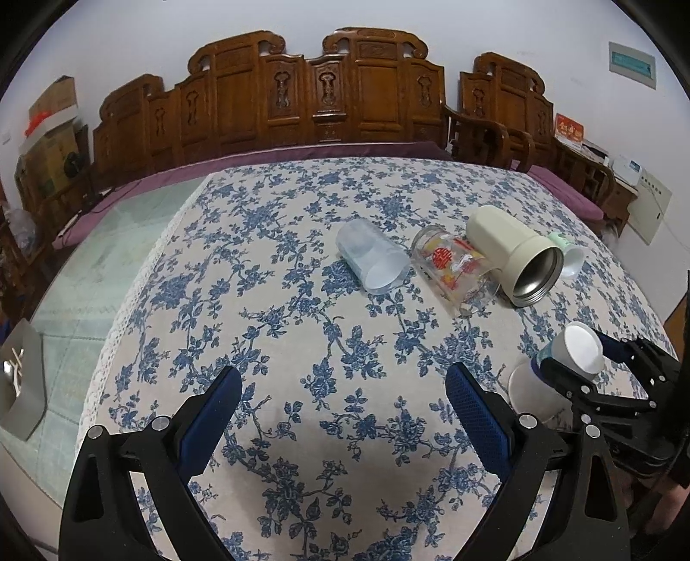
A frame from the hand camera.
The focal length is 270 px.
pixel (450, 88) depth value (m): 1.03
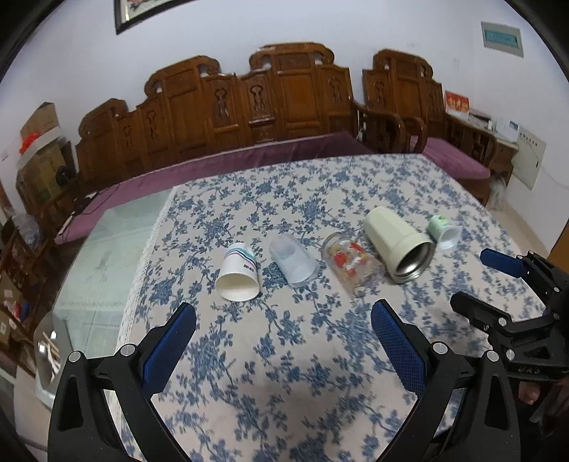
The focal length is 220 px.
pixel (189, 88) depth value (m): 1.02
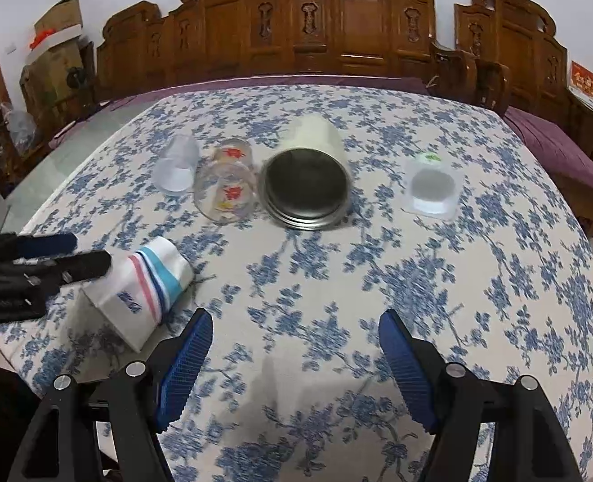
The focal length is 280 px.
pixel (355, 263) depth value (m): 0.26
